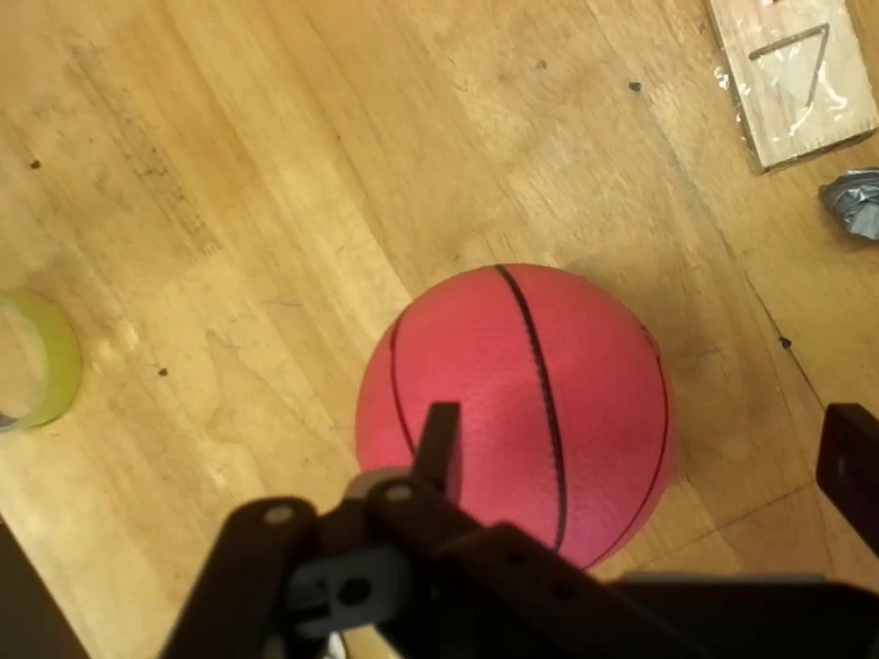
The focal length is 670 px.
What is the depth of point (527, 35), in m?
0.332
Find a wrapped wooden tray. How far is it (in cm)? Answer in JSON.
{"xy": [811, 128], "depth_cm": 30.3}
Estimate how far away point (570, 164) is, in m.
0.336
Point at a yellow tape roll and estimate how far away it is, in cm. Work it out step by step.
Position in the image: (60, 358)
Edges: (5, 289), (5, 432)
Span in pixels = 432 - 289 = 143 px
Physical span ~ 8.6 cm
Distance from the camera = focal length * physical span / span in pixels = 670 * 8.6 / 143 = 40.3 cm
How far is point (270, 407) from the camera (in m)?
0.380
